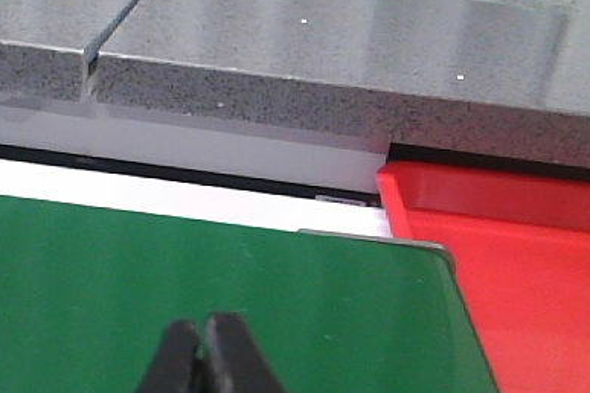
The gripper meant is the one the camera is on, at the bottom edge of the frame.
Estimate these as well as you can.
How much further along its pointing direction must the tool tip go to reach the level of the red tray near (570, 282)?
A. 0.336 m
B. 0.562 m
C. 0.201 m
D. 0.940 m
A
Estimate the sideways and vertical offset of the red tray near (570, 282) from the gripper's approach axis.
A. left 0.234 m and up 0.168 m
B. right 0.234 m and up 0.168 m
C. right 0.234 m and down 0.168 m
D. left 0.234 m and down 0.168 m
C
